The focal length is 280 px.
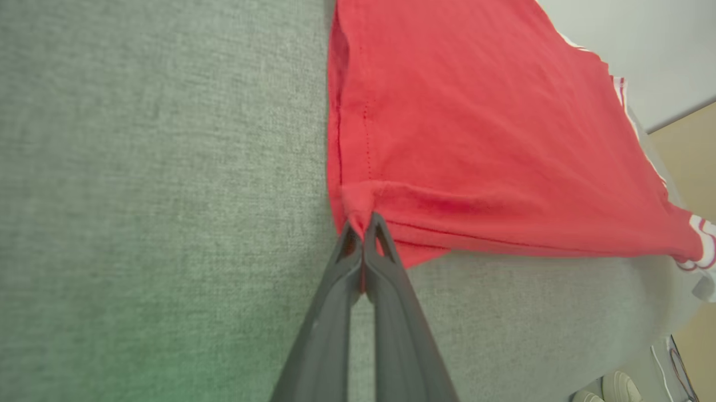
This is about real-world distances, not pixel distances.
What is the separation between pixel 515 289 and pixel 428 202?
0.075m

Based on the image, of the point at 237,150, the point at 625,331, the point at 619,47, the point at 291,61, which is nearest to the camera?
the point at 237,150

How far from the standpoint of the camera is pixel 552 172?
0.192 meters

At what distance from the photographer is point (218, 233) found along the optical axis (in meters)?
0.090

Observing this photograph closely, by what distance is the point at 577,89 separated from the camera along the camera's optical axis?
10.84 inches

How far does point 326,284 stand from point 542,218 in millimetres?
164

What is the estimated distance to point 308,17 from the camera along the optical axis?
13.7 centimetres

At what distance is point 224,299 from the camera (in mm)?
86

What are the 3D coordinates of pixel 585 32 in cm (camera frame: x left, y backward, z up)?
(-54.2, -64.9, 40.4)

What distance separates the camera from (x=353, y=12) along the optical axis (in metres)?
0.149

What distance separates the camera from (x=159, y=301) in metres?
0.079

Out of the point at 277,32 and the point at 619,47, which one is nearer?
the point at 277,32

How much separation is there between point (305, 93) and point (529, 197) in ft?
0.486

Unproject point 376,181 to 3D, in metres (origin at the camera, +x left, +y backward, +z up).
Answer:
(-0.008, -0.121, 0.008)

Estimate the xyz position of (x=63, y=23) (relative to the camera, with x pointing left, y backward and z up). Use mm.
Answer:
(97, -87, 59)

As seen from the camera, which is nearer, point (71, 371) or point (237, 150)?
point (71, 371)

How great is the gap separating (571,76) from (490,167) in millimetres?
208

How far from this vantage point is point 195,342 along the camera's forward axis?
0.080 metres

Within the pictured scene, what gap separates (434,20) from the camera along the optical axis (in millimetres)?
183

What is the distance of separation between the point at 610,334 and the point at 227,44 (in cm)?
30.2

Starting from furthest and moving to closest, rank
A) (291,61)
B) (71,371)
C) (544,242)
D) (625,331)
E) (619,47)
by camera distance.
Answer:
(619,47)
(625,331)
(544,242)
(291,61)
(71,371)

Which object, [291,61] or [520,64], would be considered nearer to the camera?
[291,61]

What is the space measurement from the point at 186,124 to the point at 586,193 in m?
0.262
